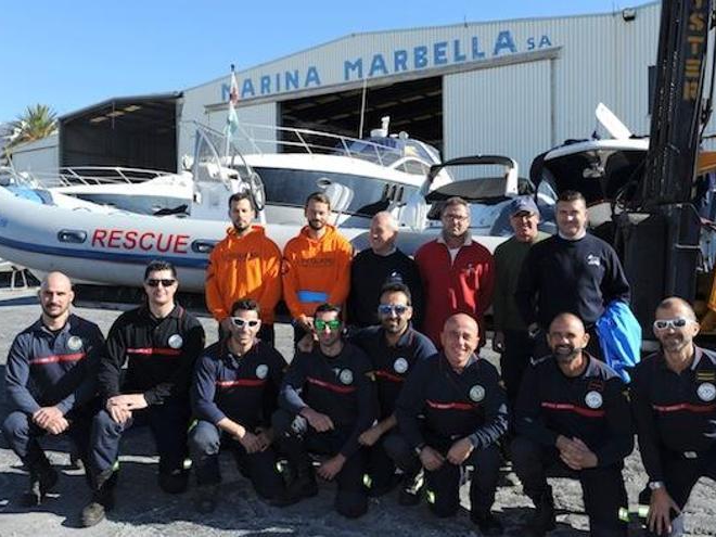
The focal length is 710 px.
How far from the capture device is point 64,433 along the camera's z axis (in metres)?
3.69

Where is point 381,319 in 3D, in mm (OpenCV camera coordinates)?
(123, 270, 3745)

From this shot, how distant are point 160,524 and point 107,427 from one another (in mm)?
566

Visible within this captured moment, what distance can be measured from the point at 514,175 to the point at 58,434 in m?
5.01

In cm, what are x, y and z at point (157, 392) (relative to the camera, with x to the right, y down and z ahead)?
(-109, 67, 384)

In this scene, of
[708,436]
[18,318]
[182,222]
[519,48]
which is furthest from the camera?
[519,48]

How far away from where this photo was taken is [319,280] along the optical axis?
4.19m

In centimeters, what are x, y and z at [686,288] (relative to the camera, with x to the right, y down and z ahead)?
(199, 12, 430)

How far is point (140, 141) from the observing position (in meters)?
29.9

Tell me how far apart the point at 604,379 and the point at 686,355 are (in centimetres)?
36

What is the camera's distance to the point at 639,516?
10.9 feet

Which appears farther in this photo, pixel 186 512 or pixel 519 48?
pixel 519 48

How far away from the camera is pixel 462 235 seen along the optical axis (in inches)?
158

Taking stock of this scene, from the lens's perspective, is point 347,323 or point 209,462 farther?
point 347,323

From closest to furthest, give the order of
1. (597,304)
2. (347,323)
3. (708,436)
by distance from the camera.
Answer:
(708,436) < (597,304) < (347,323)

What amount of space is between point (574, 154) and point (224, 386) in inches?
154

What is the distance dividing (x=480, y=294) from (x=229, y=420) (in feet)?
5.06

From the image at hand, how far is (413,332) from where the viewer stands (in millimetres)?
3782

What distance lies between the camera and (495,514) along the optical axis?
3.38 m

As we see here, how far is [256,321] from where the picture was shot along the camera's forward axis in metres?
3.80

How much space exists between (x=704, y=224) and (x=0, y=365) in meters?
6.19

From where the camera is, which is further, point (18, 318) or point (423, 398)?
point (18, 318)

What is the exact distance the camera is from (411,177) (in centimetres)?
984
